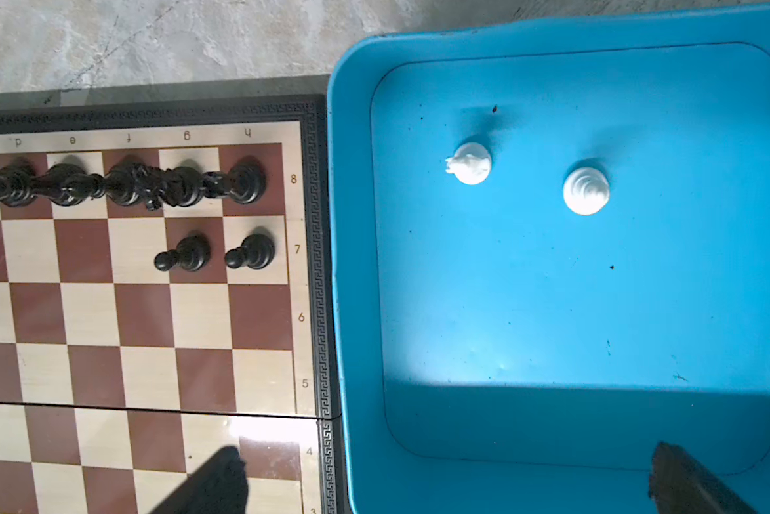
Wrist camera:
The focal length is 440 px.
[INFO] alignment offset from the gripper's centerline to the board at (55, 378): Left by 205 mm / down by 89 mm
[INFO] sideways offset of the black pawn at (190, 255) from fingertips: Left by 117 mm
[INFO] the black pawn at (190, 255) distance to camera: 207 mm
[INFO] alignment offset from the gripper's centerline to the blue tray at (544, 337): Right by 49 mm / down by 56 mm
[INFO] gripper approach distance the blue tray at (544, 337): 105 mm
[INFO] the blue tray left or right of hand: Right
